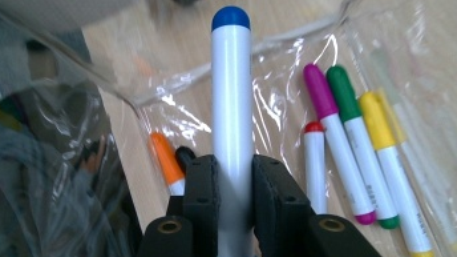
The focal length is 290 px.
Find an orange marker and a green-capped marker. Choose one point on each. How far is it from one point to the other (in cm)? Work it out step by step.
Orange marker: pixel (174, 175), depth ≈ 23.7 cm
Green-capped marker: pixel (336, 75), depth ≈ 23.0 cm
Difference across the image ≈ 15.3 cm
Depth difference = 23.7 − 23.0 = 0.7 cm
Distance = √(difference across the image² + depth difference²) = √(15.3² + 0.7²) = 15.3 cm
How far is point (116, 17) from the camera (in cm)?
27.1
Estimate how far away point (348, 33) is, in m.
0.246
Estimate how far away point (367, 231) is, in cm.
22.8
